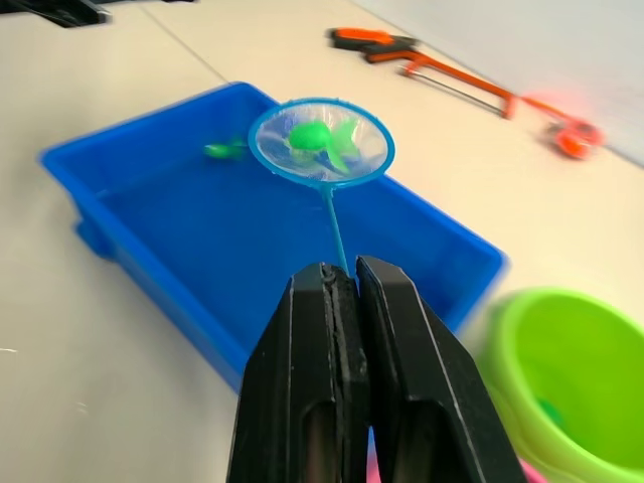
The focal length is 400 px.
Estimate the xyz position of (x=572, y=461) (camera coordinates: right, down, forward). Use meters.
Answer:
(0.127, 0.113, 0.198)

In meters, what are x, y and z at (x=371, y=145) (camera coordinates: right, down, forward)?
(0.026, -0.048, 0.204)

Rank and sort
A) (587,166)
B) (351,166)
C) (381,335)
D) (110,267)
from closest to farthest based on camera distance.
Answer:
(381,335) < (351,166) < (110,267) < (587,166)

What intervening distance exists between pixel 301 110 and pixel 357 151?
0.04 metres

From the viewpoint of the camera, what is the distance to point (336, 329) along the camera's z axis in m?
0.07

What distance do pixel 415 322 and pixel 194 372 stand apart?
0.25 m

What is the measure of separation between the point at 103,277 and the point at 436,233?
0.27 m

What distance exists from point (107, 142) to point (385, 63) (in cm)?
51.0

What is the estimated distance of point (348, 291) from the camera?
7.6 centimetres

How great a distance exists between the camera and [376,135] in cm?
20.7

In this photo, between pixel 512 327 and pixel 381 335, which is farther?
pixel 512 327

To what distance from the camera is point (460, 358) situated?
0.203 feet

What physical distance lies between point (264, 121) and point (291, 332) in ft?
0.53

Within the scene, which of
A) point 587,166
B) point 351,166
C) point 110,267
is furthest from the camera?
point 587,166

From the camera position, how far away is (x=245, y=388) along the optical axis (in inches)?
2.42

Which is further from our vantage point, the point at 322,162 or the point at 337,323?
the point at 322,162

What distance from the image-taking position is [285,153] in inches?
7.81

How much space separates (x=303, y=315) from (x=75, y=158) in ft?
0.96

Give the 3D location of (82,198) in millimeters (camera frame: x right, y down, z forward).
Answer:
(-164, -27, 268)

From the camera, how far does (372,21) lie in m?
0.78

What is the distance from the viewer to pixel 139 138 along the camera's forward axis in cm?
31.9

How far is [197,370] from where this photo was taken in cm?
27.7

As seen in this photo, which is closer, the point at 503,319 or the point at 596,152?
the point at 503,319
